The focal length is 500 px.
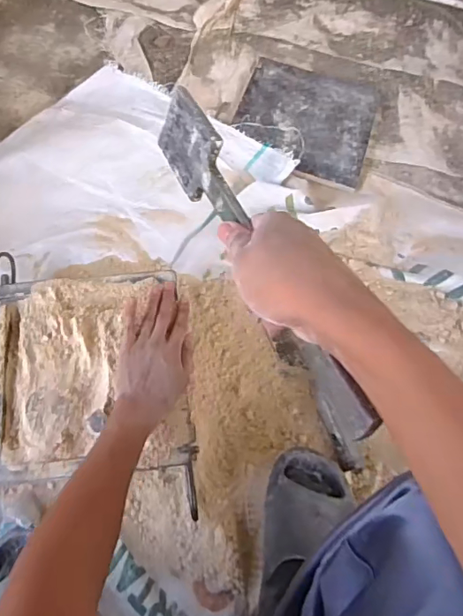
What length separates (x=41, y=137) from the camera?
2.664ft

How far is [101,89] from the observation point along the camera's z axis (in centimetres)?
84.9

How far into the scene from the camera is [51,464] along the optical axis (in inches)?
23.07

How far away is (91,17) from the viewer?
93.3 cm

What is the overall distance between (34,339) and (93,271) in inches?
6.69

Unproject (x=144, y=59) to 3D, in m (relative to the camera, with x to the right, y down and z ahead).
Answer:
(-0.172, -0.497, 0.914)

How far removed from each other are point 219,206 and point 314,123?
1.949ft

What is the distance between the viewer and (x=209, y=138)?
1.263 ft

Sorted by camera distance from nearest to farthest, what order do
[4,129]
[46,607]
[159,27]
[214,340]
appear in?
[46,607]
[214,340]
[4,129]
[159,27]

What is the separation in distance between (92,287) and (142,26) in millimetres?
638

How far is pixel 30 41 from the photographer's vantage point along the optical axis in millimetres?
905

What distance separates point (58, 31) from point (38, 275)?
1.811 feet

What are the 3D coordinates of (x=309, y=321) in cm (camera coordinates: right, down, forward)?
(4.1, 0.5, 28.3)

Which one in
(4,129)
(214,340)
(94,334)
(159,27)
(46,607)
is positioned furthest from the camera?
(159,27)

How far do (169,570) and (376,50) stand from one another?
99.1 cm

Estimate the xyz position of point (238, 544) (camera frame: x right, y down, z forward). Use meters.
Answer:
(0.003, 0.292, 0.685)

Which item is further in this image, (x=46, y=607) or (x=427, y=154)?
(x=427, y=154)

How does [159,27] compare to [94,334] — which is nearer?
[94,334]

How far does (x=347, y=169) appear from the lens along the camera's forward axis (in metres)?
0.87

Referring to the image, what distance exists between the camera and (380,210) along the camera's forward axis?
85.5cm

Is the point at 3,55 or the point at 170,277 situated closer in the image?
the point at 170,277

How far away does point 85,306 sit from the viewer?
0.64 meters

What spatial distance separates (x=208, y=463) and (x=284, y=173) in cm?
46.8
